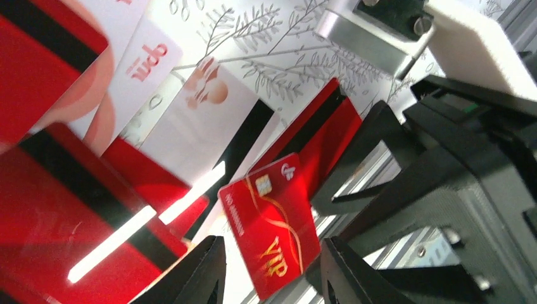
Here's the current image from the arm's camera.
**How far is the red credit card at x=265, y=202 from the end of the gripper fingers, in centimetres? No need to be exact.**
Around 7 cm, I'd say.

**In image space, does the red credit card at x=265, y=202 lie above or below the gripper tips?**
The red credit card at x=265, y=202 appears above the gripper tips in the image.

